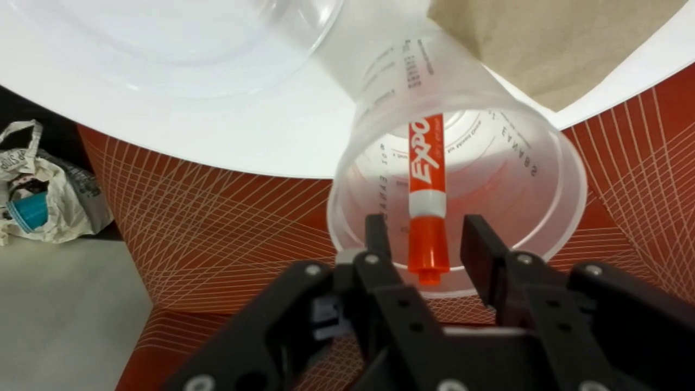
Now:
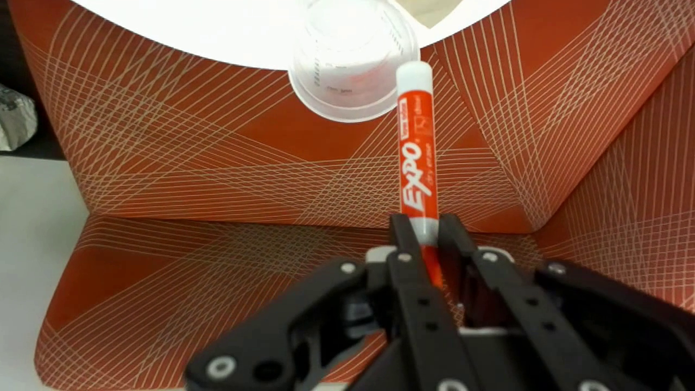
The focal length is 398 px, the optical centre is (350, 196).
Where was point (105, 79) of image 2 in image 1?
[159, 174]
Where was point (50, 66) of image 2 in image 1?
[107, 164]
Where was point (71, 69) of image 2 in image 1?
[126, 166]
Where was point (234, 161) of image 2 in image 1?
[298, 253]
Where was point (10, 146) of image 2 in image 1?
[93, 230]
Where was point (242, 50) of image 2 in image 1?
[282, 158]
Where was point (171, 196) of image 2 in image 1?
[232, 290]
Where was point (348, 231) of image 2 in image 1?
hidden
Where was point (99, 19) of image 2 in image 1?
hidden
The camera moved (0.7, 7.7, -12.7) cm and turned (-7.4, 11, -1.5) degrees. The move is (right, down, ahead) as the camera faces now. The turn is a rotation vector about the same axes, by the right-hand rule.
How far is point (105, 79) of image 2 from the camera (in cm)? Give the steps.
Same point in image 1: (159, 174)
Lens distortion: small
Without the rotation = (159, 174) rotated by (7.4, -11, 1.5) degrees = (51, 109)
Parallax in x = 51 - 105 = -54 px
Pixels from centre = 51 - 350 = -299 px
Depth = (focal length * move right - pixels from centre * move ahead) / parallax = (398 * 0.7 - (-299) * (-12.7)) / (-54) = (278.6 - 3797.3) / (-54) = -3518.7 / (-54) = 65.2 cm
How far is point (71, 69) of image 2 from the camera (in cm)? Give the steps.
Same point in image 1: (126, 166)
Lens distortion: small
Without the rotation = (126, 166) rotated by (7.4, -11, 1.5) degrees = (7, 97)
Parallax in x = 7 - 71 = -64 px
Pixels from centre = 7 - 350 = -343 px
Depth = (focal length * move right - pixels from centre * move ahead) / parallax = (398 * 0.7 - (-343) * (-12.7)) / (-64) = (278.6 - 4356.1) / (-64) = -4077.5 / (-64) = 63.7 cm
